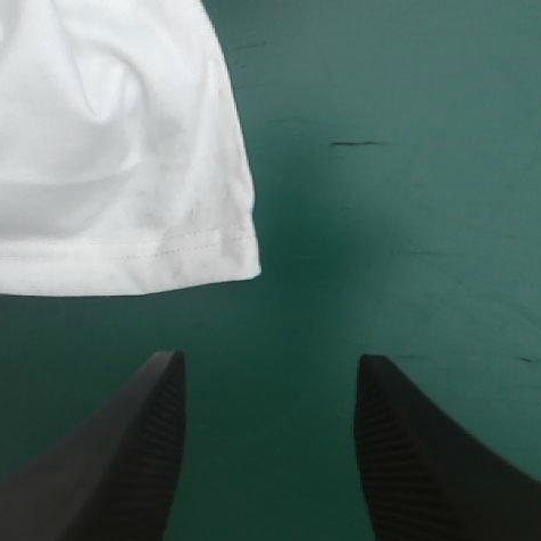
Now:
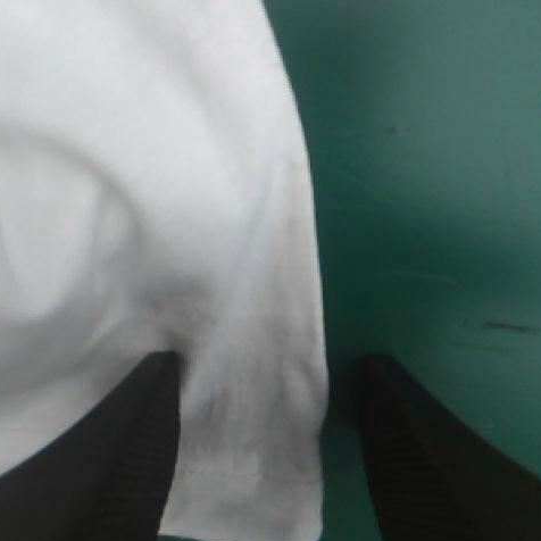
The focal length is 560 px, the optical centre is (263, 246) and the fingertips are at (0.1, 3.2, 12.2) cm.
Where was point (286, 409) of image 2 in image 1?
[232, 200]
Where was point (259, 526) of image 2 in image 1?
[223, 269]
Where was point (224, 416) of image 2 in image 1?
[198, 215]
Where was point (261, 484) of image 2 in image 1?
[222, 246]
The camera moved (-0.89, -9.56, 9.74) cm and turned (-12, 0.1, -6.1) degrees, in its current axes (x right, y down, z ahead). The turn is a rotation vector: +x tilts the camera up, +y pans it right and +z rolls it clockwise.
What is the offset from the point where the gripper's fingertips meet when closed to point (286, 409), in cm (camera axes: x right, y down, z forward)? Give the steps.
Same point in image 1: (232, 200)
Lens distortion: small
Without the rotation = (232, 200) rotated by (12, -0.1, 6.1) degrees = (241, 75)
Disparity in y = 75 - 409 = -334 px
Pixels from centre = 75 - 246 = -171 px
Depth = (focal length * move down - pixels from centre * move ahead) / disparity = (560 * (-9.56) - (-171) * 9.74) / (-334) = (-5353.6 - (-1665.54)) / (-334) = -3688.06 / (-334) = 11.0 cm
Right of the camera = (x - centre x) * depth / focal length = (286 - 263) * 11.0 / 560 = 0.5 cm
Down from the camera = (y - centre y) * depth / focal length = (409 - 246) * 11.0 / 560 = 3.2 cm
Offset = (right, down, depth) - fingertips = (0.5, 3.2, 11.0) - (0.1, 3.2, 12.2) = (0.4, 0.0, -1.2) cm
Between the fingers? yes
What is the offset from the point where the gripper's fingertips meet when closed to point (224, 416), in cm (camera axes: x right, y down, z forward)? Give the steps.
Same point in image 1: (198, 215)
Lens distortion: small
Without the rotation = (198, 215) rotated by (12, -0.1, 6.1) degrees = (205, 87)
Disparity in y = 87 - 416 = -329 px
Pixels from centre = 87 - 246 = -159 px
Depth = (focal length * move down - pixels from centre * move ahead) / disparity = (560 * (-9.56) - (-159) * 9.74) / (-329) = (-5353.6 - (-1548.66)) / (-329) = -3804.94 / (-329) = 11.6 cm
Right of the camera = (x - centre x) * depth / focal length = (224 - 263) * 11.6 / 560 = -0.8 cm
Down from the camera = (y - centre y) * depth / focal length = (416 - 246) * 11.6 / 560 = 3.5 cm
Offset = (right, down, depth) - fingertips = (-0.8, 3.5, 11.6) - (0.1, 3.2, 12.2) = (-0.9, 0.3, -0.6) cm
Between the fingers? yes
